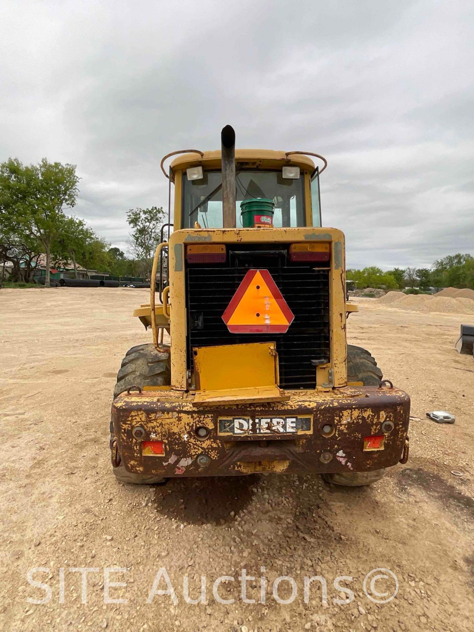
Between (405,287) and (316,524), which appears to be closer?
(316,524)

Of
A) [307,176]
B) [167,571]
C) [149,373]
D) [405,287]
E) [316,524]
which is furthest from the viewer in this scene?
[405,287]

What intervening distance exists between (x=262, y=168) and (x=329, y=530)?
3.13 metres

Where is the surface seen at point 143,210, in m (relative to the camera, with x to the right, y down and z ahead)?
(-9.55, -10.76, 37.78)

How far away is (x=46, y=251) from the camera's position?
28.0m

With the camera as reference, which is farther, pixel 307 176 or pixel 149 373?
pixel 307 176

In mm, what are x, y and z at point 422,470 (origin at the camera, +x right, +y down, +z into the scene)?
(1671, 1398, 3332)

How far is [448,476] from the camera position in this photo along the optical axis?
3.26 meters

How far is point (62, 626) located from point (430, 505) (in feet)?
8.33

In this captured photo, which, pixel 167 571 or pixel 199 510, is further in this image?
pixel 199 510

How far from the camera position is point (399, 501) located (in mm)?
2859

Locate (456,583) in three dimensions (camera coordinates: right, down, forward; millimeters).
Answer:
(1246, 1520, 2096)

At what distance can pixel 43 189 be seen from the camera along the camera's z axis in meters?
28.0

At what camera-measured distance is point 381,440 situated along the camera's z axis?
2.30 meters

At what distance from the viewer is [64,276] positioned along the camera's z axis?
4009 centimetres

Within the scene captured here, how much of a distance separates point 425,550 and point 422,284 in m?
76.4

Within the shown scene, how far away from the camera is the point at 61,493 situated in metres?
2.95

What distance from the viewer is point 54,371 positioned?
668cm

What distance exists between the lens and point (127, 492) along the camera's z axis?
2971 millimetres

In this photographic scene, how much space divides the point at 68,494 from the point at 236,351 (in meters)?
1.84

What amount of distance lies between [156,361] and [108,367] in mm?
4132

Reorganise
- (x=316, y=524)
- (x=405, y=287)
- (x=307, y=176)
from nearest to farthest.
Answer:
(x=316, y=524) → (x=307, y=176) → (x=405, y=287)

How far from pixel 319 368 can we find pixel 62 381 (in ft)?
16.2
